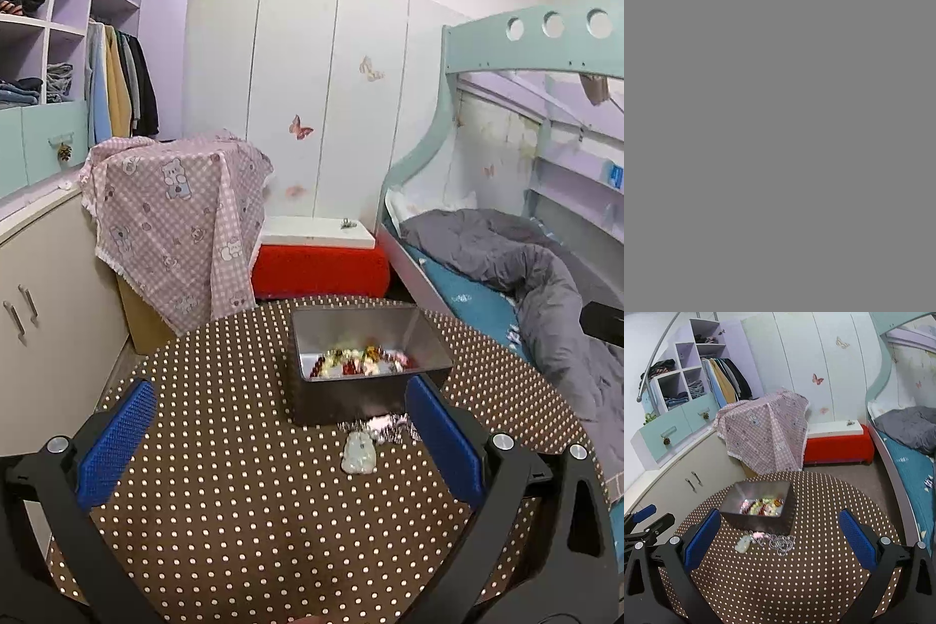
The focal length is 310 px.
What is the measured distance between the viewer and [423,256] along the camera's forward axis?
4.312 feet

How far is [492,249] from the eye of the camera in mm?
1158

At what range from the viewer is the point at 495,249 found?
3.756 feet

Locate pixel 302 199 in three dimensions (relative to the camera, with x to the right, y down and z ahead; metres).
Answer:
(-0.044, -0.613, 1.639)

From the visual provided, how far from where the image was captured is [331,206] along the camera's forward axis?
66.03 inches

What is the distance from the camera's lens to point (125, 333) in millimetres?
1138

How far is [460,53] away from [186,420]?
184.1 cm

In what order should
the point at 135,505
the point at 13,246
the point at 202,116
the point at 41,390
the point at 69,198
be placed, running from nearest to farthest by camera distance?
1. the point at 135,505
2. the point at 13,246
3. the point at 41,390
4. the point at 69,198
5. the point at 202,116

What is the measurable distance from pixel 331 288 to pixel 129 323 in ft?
3.16

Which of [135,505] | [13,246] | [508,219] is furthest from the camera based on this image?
[508,219]

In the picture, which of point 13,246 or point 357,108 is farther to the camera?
point 357,108

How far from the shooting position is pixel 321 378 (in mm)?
236

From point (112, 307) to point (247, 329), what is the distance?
93.2cm

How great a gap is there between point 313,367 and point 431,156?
5.478 ft

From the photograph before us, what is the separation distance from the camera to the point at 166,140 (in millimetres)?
1243

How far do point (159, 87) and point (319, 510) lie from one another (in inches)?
65.92

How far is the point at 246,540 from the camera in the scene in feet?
0.58

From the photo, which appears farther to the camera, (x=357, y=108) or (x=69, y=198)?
(x=357, y=108)

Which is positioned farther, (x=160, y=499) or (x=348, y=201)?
(x=348, y=201)

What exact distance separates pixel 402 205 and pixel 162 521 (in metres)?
1.66

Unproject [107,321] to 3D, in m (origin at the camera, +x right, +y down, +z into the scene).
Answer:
(-0.752, 0.046, 0.983)

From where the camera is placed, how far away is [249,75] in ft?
3.93

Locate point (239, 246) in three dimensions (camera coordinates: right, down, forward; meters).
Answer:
(-0.220, -0.198, 0.913)
